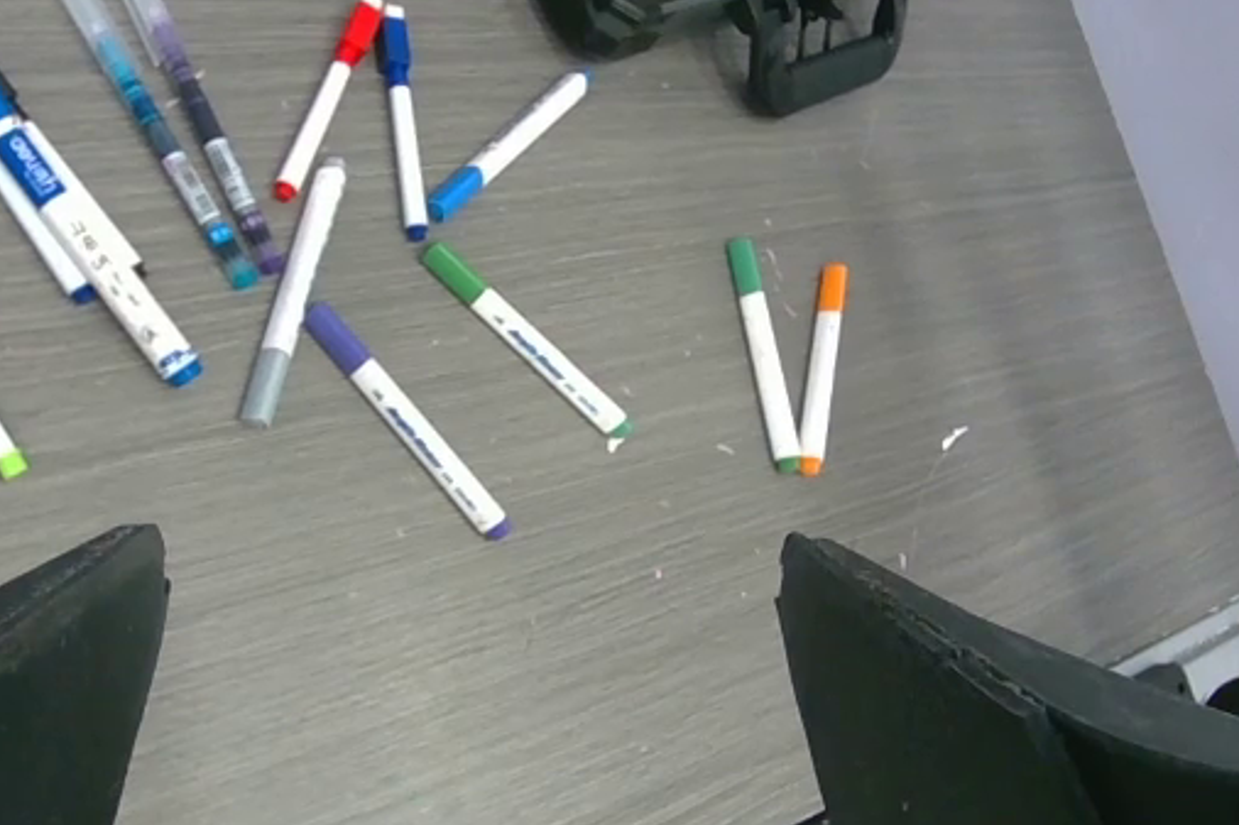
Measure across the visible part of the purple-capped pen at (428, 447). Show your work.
Physical span ~ 12.4 cm
Edge pixels: (308, 305), (503, 535)
Apparent span = sqrt((503 - 308)**2 + (535 - 305)**2) = 302 px
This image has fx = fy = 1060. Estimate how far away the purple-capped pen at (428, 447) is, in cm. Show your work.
Depth = focal length * physical span / apparent span = 1060 * 12.4 / 302 = 43.5 cm
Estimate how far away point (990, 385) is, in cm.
62.6
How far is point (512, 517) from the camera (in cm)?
45.8
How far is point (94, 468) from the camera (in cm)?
38.4
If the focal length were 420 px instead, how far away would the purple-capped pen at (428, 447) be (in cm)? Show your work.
Depth = focal length * physical span / apparent span = 420 * 12.4 / 302 = 17.2 cm
